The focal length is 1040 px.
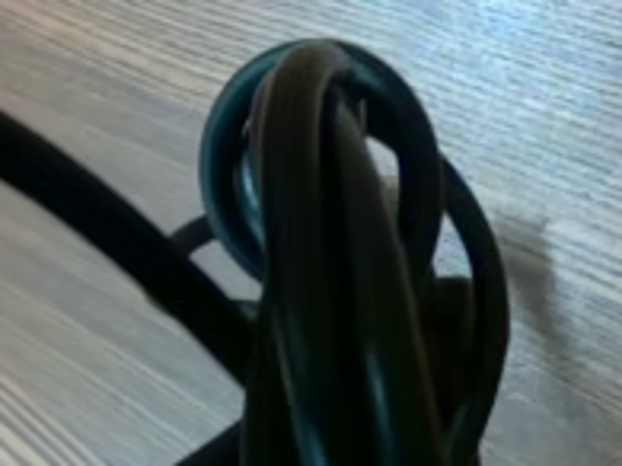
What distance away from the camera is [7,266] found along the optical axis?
39.4 centimetres

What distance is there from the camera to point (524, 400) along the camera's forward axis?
0.842ft

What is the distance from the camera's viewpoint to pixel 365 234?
0.307ft

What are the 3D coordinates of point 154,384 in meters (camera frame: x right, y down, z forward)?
(-0.050, 0.049, 0.339)

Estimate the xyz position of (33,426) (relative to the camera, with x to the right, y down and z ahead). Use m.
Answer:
(-0.098, 0.069, 0.374)

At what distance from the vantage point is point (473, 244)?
0.26m

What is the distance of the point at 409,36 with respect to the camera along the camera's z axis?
293 millimetres

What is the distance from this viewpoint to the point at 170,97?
1.151ft

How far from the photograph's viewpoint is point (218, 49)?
340 mm

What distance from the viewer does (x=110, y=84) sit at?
0.37 metres

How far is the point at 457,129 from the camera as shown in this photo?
278 mm

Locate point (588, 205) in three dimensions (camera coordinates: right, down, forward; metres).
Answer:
(0.069, -0.007, 0.253)
